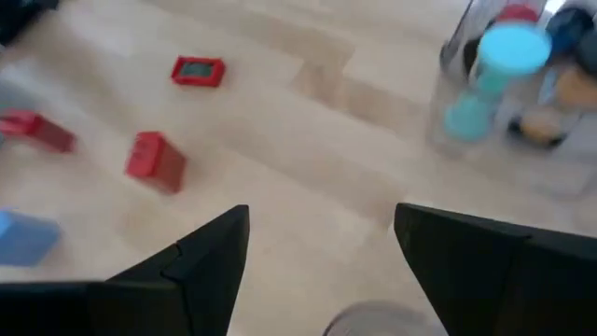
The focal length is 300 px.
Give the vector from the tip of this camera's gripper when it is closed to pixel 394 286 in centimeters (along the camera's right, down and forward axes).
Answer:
(7.2, 8.2, 14.7)

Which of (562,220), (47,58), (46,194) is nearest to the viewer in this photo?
(562,220)

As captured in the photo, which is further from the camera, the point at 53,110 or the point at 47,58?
the point at 47,58

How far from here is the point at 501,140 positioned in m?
0.286

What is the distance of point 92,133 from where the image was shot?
38.3 cm

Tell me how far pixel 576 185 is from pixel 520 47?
0.140 m

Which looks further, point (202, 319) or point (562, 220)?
point (562, 220)

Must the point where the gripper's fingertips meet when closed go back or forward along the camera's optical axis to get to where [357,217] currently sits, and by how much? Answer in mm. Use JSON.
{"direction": "forward", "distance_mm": 175}

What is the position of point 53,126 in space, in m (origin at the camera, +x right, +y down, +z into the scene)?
(-0.292, -0.049, 0.360)

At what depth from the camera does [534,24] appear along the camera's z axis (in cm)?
30.0

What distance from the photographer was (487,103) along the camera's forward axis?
0.259 metres

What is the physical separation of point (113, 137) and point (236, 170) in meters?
0.175

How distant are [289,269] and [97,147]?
0.933ft

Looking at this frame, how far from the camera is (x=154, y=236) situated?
312mm

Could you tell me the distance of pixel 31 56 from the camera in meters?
0.468

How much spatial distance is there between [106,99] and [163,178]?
7.46 inches

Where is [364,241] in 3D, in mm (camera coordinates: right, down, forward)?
(61, 67, 275)

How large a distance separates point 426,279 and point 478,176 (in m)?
0.234

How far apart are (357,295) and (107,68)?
439 millimetres

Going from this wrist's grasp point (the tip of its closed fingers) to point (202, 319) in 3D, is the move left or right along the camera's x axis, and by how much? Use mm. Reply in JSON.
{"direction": "left", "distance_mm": 31}

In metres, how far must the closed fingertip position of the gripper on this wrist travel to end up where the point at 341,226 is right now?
0.181

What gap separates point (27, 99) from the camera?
0.429 m

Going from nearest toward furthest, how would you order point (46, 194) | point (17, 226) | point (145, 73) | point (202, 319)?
point (202, 319) → point (17, 226) → point (46, 194) → point (145, 73)

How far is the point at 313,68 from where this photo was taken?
36.4cm

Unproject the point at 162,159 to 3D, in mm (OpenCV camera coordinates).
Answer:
(-132, -8, 298)

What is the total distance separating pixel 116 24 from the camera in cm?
46.4

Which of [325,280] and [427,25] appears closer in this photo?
[325,280]
